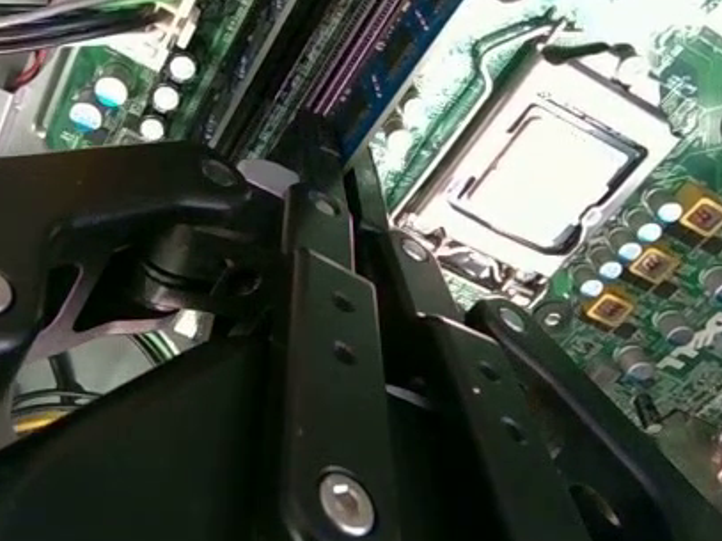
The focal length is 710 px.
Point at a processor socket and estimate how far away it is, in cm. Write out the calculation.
Location: (550, 158)
Edges: (477, 249), (614, 79)
Apparent size = sqrt((614 - 477)^2 + (249 - 79)^2) = 218 px
True size: about 5.5 cm
Distance from the camera = focal length * true size / apparent size = 710 * 5.5 / 218 = 17.9 cm
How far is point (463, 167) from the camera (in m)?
0.178
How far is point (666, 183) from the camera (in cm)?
18.4
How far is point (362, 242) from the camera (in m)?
0.135
